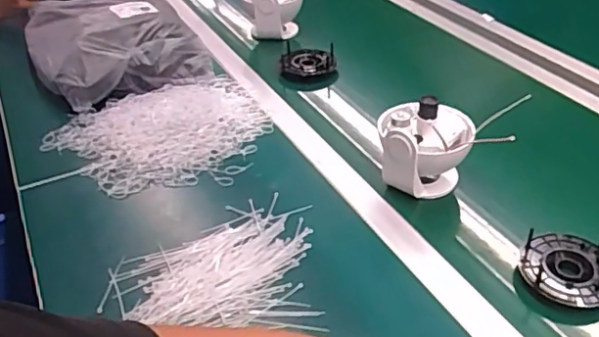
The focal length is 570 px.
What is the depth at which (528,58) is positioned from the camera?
109.8 cm

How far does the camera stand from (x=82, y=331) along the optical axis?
12.31 inches

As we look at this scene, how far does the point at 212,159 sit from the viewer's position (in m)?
0.778

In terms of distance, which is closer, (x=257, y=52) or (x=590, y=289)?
(x=590, y=289)

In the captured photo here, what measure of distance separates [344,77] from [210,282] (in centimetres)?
78.6

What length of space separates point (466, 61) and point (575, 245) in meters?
0.707

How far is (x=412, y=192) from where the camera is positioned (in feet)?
2.249

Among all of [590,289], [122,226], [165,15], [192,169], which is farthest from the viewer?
[165,15]

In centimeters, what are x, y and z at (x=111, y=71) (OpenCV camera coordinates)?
(-28.5, -14.8, 90.1)

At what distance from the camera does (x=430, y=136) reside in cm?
68.9

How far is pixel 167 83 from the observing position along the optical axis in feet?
3.036

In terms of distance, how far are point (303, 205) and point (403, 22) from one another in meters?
0.650

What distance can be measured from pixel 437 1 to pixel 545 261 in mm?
797

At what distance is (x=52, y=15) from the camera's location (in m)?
1.045

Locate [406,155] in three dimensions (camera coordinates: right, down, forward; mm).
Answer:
(125, -15, 660)

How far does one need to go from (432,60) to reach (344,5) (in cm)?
24.8

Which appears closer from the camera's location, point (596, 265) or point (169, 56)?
point (596, 265)

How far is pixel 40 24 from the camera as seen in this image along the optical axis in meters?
1.040

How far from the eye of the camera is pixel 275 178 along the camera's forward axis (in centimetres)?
74.7

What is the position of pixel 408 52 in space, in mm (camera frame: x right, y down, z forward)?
(241, -256, 1249)

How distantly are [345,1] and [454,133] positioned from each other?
21.21 inches

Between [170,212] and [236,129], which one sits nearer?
[170,212]

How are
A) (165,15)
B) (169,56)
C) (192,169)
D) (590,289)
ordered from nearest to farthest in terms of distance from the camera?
(590,289) → (192,169) → (169,56) → (165,15)
